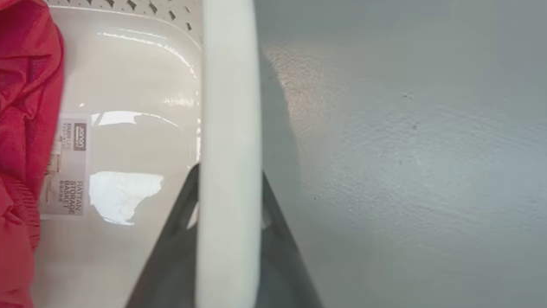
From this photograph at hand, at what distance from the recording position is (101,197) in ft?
0.687

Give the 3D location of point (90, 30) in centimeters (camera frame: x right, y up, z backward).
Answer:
(-9.5, 6.4, -21.3)

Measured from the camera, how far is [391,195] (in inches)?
8.54

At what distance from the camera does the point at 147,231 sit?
20.9 cm

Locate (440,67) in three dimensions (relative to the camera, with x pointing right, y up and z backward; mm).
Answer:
(82, 43, -216)

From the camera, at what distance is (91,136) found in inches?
8.34

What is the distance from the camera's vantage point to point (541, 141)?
8.21 inches

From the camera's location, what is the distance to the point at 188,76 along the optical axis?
215 mm

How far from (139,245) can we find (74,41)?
110 millimetres

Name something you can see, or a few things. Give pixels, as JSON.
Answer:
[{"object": "white bar", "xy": [228, 78]}]

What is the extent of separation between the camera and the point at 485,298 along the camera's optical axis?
8.23 inches

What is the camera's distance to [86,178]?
21.0cm

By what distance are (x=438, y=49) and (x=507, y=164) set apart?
6.5 centimetres

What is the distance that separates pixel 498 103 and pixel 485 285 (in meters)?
0.088

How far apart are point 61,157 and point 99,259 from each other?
0.056 meters
